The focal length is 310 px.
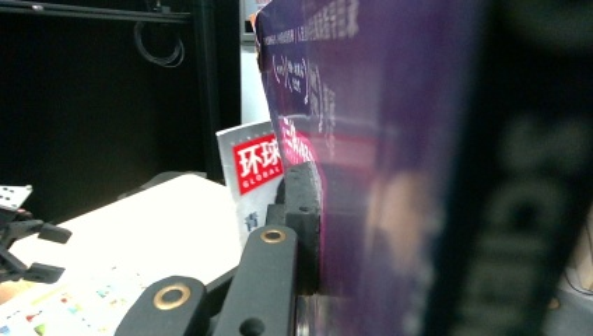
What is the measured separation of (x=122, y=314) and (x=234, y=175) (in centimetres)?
29.2

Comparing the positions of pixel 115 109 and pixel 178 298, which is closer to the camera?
pixel 178 298

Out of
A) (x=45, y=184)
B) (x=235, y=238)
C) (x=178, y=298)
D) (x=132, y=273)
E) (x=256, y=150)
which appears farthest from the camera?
(x=45, y=184)

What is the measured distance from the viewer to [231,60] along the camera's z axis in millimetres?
1690

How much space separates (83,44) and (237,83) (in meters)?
0.729

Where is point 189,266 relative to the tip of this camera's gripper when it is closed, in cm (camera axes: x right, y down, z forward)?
(-18.7, 16.0, 39.7)

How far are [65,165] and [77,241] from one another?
1105 millimetres

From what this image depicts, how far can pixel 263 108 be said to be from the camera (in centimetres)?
195.9

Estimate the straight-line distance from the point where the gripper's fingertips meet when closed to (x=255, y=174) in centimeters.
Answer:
20.3

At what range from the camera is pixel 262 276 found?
0.065 metres

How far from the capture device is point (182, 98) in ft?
5.852

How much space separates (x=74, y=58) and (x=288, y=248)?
164.6 cm

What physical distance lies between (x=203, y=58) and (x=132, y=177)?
78.9 cm

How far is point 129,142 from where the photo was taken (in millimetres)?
1647

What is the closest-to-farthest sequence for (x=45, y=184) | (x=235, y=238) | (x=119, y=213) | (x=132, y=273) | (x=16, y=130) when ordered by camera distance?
(x=132, y=273) → (x=235, y=238) → (x=119, y=213) → (x=16, y=130) → (x=45, y=184)

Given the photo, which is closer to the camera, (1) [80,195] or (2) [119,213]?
(2) [119,213]

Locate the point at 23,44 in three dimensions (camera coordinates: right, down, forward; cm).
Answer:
(-104.8, -47.6, 116.1)

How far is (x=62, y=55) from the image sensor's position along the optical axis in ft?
4.180

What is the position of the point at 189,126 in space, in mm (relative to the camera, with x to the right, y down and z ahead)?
(-645, -250, 1844)

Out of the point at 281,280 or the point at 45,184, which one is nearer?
the point at 281,280

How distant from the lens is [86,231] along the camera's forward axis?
595 millimetres

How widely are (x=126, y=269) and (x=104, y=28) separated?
1325 millimetres

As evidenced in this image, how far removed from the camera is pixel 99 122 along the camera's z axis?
1.487m

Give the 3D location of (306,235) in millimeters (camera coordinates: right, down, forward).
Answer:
(3, 21, 92)

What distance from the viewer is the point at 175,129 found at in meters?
1.820

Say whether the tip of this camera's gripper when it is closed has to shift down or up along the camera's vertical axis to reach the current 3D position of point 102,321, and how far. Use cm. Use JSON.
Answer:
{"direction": "down", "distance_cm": 19.8}

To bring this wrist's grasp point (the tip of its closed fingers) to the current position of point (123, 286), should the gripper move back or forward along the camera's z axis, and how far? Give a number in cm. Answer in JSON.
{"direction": "forward", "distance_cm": 35.2}
